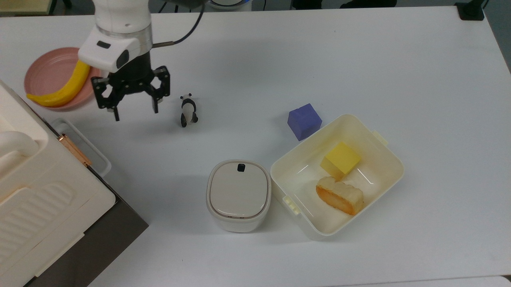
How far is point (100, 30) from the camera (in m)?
0.559
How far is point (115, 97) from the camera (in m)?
0.675
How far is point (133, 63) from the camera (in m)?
0.608
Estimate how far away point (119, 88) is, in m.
0.667
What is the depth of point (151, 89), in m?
0.694
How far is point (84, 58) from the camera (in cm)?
54.9
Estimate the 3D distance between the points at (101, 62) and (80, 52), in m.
0.037
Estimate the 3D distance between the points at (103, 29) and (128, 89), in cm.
13.8
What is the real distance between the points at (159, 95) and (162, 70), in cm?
5.5
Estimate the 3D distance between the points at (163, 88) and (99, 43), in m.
0.175
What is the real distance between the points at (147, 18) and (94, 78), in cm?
16.6
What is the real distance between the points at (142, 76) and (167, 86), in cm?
7.9
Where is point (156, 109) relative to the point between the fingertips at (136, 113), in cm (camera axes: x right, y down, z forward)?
4.1, -0.7, 0.2
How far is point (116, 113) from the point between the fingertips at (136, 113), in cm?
4.7
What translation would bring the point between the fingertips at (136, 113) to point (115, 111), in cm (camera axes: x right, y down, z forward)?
-2.8, 0.1, -4.1
